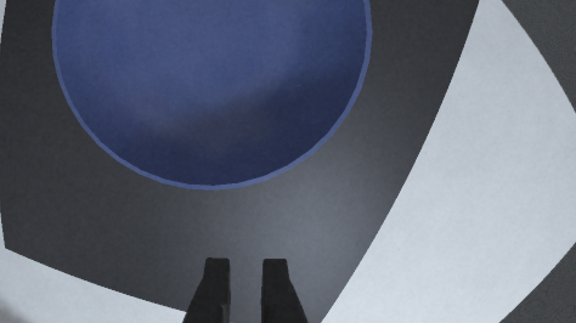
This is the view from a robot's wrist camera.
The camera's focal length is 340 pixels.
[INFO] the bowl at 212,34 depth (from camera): 19.6 centimeters.
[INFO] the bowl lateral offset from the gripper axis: Left 2.2 centimeters.
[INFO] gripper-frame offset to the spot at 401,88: Right 10.4 centimeters, then up 3.8 centimeters, then forward 13.6 centimeters.
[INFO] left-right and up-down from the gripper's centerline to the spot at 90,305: Left 16.2 centimeters, then down 18.0 centimeters.
